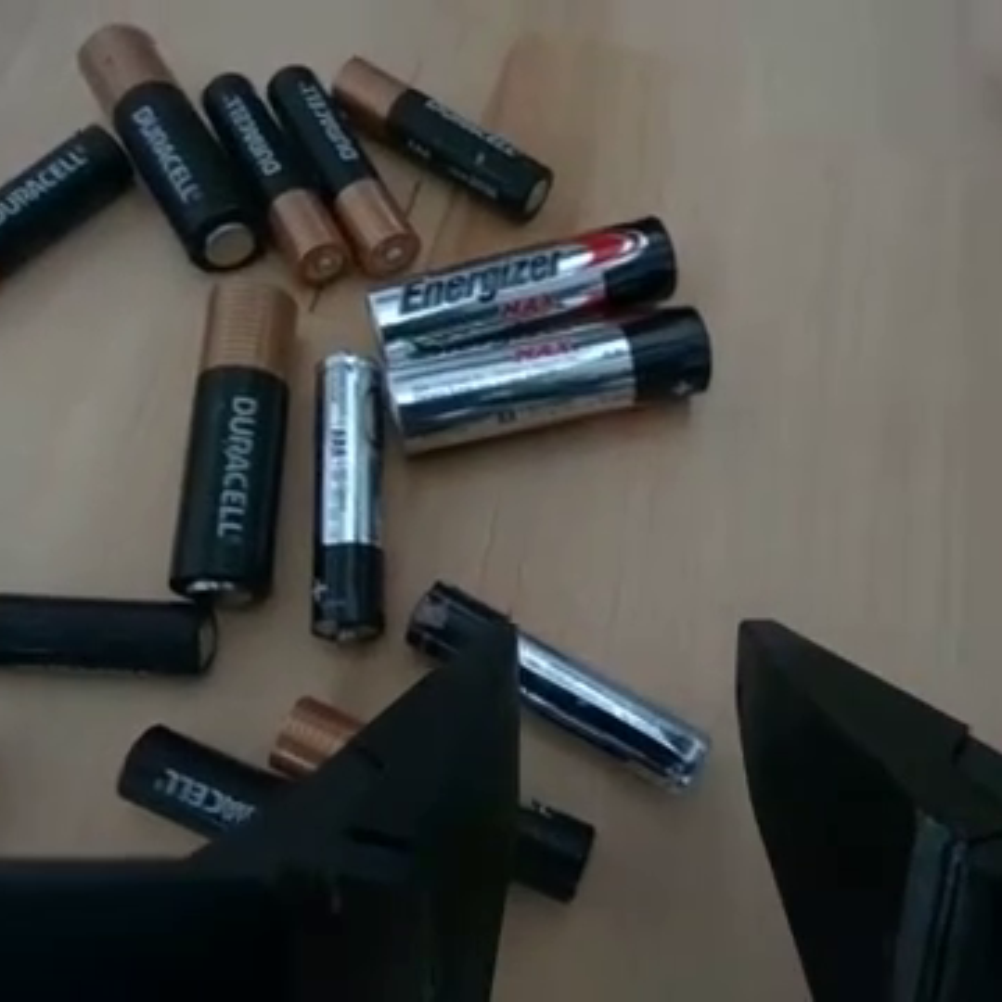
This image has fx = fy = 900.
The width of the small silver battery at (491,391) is 0.5 in.
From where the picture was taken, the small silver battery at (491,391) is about 5.2 in away.
